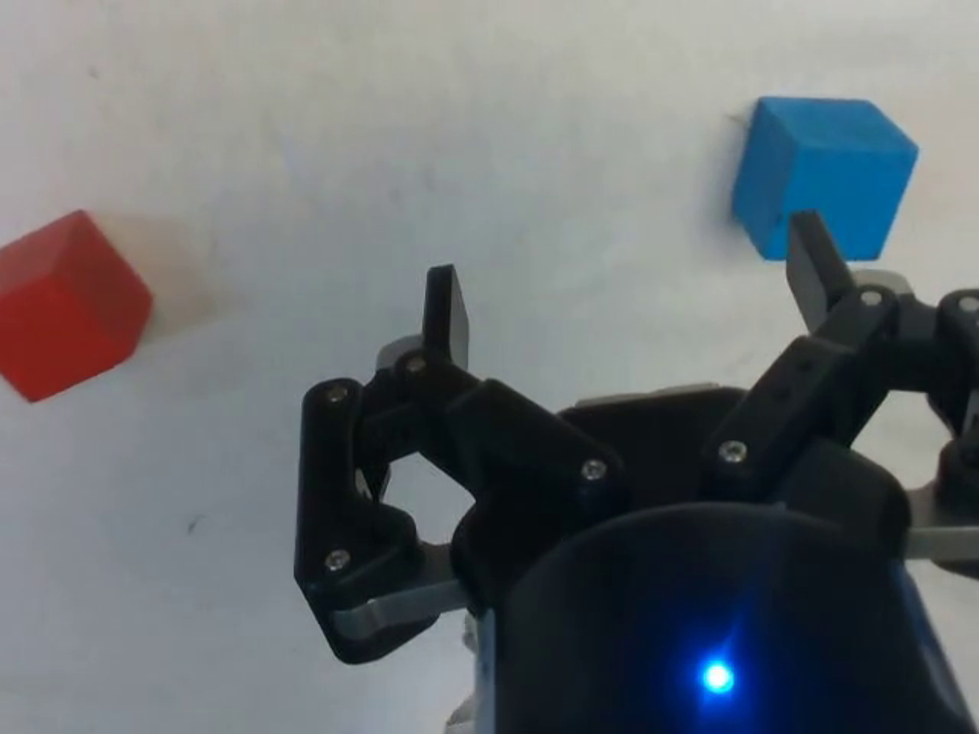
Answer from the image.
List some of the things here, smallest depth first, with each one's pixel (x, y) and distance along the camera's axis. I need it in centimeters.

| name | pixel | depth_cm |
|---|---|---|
| blue cube | [846, 161] | 35.2 |
| red cube | [72, 309] | 35.8 |

